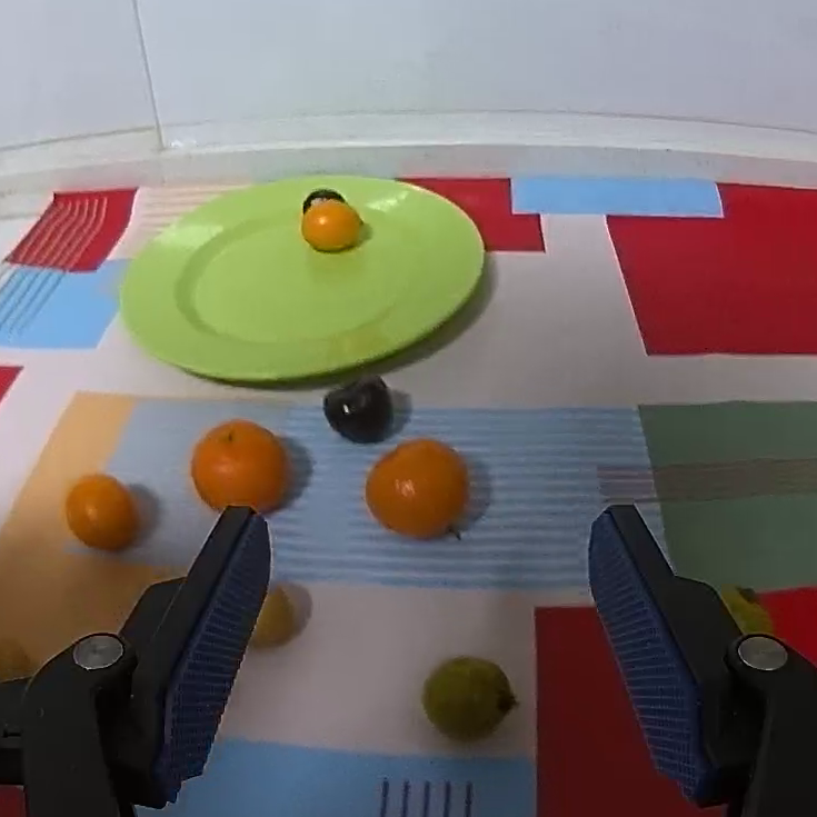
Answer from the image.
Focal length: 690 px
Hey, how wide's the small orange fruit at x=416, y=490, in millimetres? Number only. 38
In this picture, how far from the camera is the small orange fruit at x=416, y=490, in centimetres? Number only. 24.6
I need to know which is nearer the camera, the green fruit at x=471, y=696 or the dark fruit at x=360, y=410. green fruit
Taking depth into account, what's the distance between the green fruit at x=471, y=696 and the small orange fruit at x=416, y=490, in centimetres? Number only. 8.1
